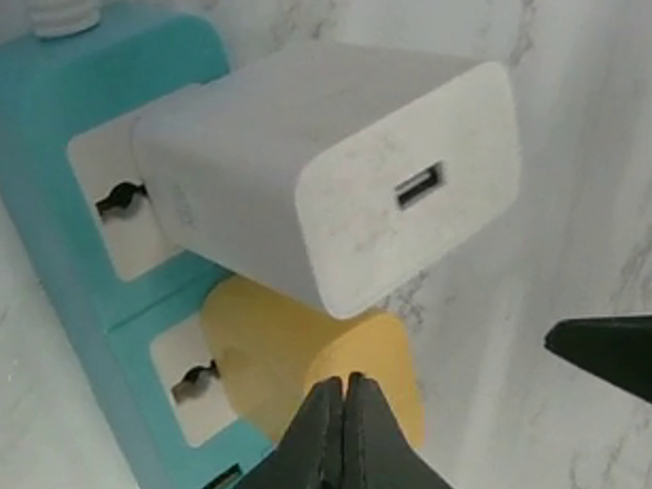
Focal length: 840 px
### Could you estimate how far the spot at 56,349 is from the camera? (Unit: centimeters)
20.4 centimeters

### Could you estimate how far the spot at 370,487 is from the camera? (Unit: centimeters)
9.0 centimeters

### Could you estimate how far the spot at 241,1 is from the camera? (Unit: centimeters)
21.0 centimeters

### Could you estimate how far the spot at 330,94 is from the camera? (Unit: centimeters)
14.7 centimeters

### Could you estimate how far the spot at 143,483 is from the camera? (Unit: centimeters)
22.0 centimeters

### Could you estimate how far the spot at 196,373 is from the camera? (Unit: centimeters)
19.7 centimeters

